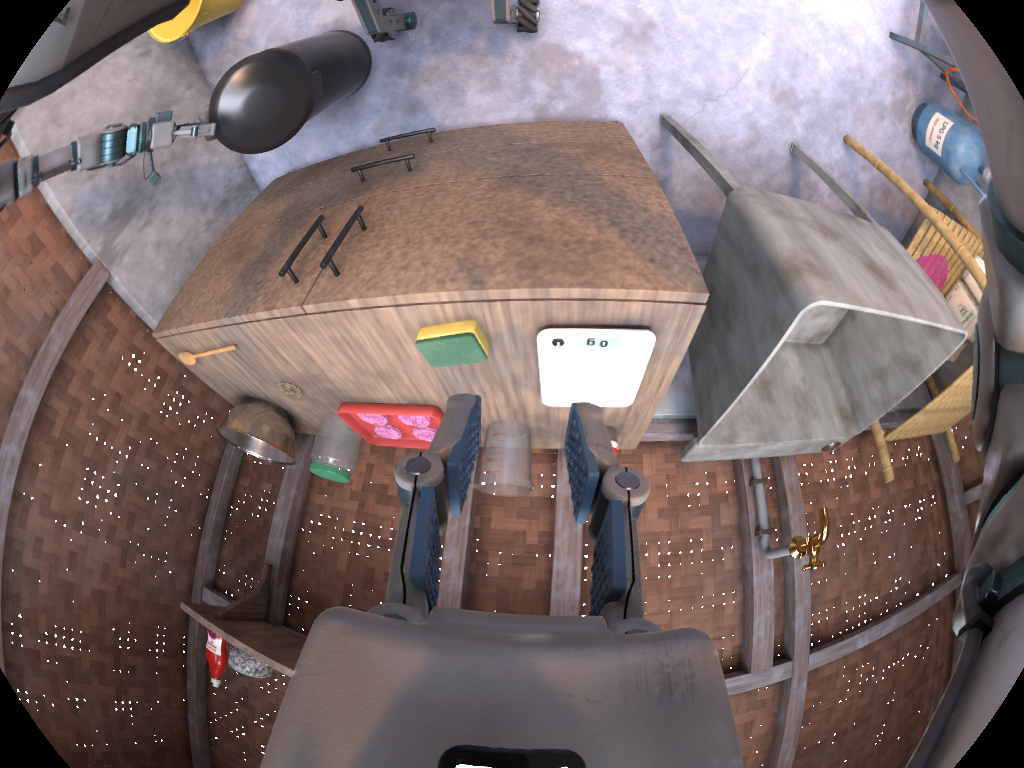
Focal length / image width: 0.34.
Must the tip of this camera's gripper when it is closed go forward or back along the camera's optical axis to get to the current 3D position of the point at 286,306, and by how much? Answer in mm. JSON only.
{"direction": "forward", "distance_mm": 354}

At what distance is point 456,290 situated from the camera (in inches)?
17.61

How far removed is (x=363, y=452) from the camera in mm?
1044

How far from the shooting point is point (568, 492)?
0.853 m

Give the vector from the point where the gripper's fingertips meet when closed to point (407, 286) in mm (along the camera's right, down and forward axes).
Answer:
(-150, -159, 331)

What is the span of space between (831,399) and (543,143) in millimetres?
1044

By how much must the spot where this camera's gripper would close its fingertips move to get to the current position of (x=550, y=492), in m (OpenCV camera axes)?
(0.100, 0.271, 0.788)

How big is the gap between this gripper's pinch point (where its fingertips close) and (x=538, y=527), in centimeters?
82.4

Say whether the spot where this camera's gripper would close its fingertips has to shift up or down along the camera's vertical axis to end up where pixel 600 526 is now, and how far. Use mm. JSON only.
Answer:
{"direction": "down", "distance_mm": 21}

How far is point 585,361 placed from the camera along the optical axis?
52.4cm

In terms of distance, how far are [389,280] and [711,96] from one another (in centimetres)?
108.3

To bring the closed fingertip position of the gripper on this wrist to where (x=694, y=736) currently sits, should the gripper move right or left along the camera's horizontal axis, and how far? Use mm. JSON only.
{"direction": "right", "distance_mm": 22}

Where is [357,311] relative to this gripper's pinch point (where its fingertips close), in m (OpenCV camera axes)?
(-0.235, -0.131, 0.351)

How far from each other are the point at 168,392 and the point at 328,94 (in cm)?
104.5

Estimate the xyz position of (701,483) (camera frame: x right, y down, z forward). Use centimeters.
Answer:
(53.8, 28.2, 87.6)

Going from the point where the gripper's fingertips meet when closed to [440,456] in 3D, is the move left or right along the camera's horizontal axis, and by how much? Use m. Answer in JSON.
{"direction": "left", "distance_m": 0.027}

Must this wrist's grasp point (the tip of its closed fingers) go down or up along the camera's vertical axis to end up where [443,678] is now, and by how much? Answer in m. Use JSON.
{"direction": "down", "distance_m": 0.020}

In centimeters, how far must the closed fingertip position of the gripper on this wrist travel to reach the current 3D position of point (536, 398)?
53.9

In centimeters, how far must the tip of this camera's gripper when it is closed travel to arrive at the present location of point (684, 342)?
44.6

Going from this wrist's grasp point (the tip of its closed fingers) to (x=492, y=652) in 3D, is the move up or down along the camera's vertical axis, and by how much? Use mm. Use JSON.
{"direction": "down", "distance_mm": 18}
